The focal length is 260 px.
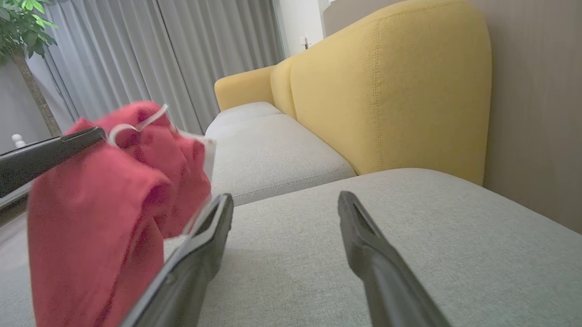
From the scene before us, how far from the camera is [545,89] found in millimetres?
518

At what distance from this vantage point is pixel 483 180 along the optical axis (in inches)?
27.91

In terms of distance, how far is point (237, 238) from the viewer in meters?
0.358

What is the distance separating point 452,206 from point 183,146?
0.344 metres

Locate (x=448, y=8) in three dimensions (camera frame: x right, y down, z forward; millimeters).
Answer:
(326, -322, 558)

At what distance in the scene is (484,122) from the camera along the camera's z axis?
0.627 m

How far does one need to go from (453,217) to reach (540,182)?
16.42 inches

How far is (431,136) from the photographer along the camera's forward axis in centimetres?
60.8

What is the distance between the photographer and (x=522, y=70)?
557mm

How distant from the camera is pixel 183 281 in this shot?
67mm

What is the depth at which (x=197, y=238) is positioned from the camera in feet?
0.270

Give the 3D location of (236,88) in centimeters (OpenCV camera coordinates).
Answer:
(-56.5, -78.2, 274.0)

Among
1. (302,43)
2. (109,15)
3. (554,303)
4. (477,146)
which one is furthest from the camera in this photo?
(109,15)

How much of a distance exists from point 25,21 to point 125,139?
138.34 inches

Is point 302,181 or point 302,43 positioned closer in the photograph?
point 302,181

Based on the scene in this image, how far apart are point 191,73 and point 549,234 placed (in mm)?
3738

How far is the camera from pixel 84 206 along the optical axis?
195mm

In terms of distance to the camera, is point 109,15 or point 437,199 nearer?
point 437,199

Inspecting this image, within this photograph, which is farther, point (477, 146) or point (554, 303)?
point (477, 146)

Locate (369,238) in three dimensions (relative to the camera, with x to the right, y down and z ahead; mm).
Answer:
(25, 24, 81)

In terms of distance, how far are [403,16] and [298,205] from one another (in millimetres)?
449

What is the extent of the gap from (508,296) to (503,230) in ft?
0.340

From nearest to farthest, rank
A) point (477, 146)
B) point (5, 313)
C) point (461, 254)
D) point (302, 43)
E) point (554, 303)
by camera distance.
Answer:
point (554, 303), point (461, 254), point (5, 313), point (477, 146), point (302, 43)
